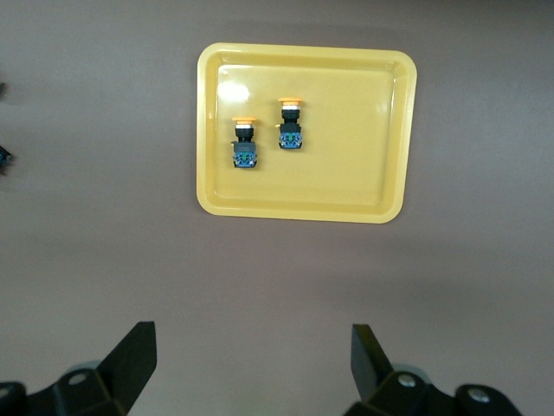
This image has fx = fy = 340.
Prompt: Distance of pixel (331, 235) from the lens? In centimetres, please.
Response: Somewhere near 57.8 cm.

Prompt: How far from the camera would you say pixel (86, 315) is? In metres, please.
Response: That's 0.618 m.

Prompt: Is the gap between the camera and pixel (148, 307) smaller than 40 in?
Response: Yes.

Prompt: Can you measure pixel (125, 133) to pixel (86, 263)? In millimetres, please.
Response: Roughly 245 mm in a straight line.

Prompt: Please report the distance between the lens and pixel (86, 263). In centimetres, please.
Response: 59.9 cm or so.

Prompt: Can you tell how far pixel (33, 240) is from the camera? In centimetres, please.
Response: Maybe 59.4 cm.

